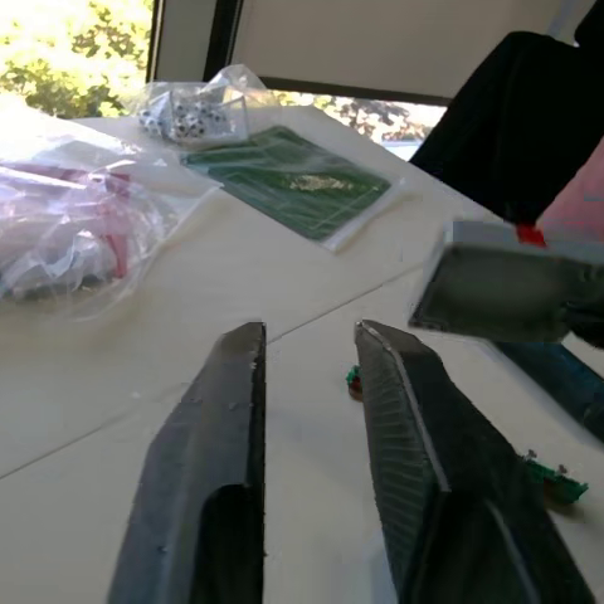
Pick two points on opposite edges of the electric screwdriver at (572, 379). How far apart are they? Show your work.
Real size: about 3.8 cm
Endpoints: (556, 400), (585, 364)
Apparent size = sqrt((585 - 556)^2 + (400 - 364)^2) = 46 px
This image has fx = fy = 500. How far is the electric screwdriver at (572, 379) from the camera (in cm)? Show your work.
Depth = focal length * real size / apparent size = 500 * 3.8 / 46 = 41.3 cm
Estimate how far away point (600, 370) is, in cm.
47.5
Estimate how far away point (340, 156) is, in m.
0.689
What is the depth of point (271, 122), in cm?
71.5
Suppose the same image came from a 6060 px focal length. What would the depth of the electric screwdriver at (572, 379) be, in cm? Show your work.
Depth = focal length * real size / apparent size = 6060 * 3.8 / 46 = 500.6 cm
